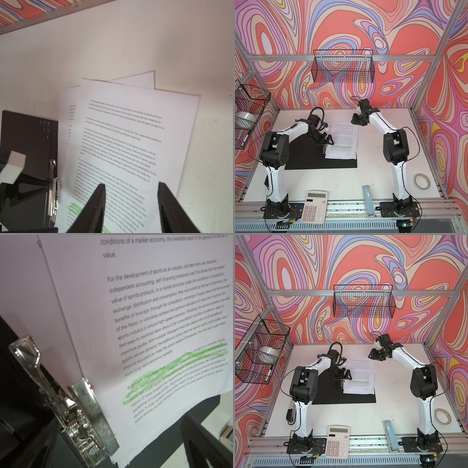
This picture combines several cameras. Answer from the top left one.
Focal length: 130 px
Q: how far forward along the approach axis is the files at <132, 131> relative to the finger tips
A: 0.115 metres
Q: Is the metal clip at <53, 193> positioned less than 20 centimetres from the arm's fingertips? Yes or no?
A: no
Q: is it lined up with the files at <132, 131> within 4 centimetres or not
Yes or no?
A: yes
